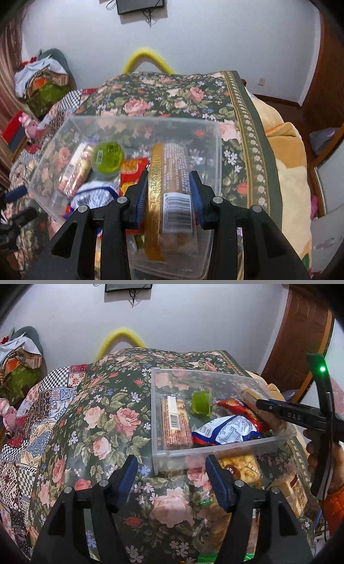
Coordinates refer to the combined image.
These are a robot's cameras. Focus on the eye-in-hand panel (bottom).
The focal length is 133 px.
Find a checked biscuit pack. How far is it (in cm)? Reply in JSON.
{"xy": [175, 421], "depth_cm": 20.2}
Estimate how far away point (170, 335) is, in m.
1.12
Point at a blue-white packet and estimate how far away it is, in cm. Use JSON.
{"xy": [225, 430], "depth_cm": 16.9}
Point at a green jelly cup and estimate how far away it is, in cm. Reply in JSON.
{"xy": [201, 402], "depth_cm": 22.7}
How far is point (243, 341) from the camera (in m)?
1.35
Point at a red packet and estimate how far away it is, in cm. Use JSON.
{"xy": [241, 411], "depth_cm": 21.4}
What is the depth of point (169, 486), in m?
0.17
